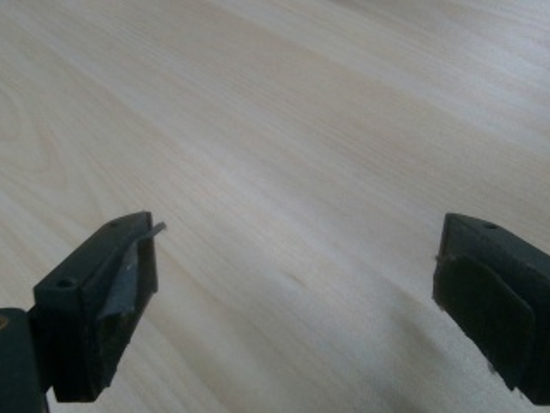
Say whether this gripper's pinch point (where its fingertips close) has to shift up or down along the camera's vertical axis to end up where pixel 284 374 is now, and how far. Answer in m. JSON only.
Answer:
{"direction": "down", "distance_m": 0.046}

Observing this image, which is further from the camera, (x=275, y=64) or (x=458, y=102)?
(x=275, y=64)

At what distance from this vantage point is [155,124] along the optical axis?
172 millimetres

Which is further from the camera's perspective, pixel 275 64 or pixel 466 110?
pixel 275 64

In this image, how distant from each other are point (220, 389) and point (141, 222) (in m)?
0.062

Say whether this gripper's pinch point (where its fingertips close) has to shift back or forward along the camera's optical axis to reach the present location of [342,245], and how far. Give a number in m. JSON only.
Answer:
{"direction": "forward", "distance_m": 0.024}

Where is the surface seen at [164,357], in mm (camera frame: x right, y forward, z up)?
(-37, 123, -50)

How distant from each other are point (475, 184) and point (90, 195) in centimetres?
15.5

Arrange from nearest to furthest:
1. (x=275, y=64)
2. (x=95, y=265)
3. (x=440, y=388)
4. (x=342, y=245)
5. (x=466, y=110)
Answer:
(x=95, y=265), (x=440, y=388), (x=342, y=245), (x=466, y=110), (x=275, y=64)

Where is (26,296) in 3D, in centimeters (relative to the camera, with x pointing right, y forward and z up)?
(-9.4, 13.7, -3.4)

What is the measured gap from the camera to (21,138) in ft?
0.578

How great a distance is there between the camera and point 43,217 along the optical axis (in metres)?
0.153

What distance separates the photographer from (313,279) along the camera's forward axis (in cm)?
13.1

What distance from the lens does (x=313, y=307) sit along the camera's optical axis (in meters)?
0.127

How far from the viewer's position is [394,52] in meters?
0.180

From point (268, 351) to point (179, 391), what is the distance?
0.031 meters

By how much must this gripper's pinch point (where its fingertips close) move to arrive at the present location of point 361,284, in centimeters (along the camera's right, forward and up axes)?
(2.5, 1.6, -2.0)

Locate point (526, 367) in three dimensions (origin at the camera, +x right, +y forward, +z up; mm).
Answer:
(44, 67, -28)

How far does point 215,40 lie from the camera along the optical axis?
7.73 inches

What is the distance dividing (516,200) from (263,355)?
0.106 metres

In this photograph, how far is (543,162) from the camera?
14.5 centimetres

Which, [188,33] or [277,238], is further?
[188,33]

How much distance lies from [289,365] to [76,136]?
14.1 centimetres

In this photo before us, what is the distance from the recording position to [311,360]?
11.9 cm

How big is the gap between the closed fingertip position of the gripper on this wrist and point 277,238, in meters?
0.028

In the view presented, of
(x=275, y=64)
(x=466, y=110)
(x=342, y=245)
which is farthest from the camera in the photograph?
(x=275, y=64)

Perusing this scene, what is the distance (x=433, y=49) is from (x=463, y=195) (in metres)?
0.080
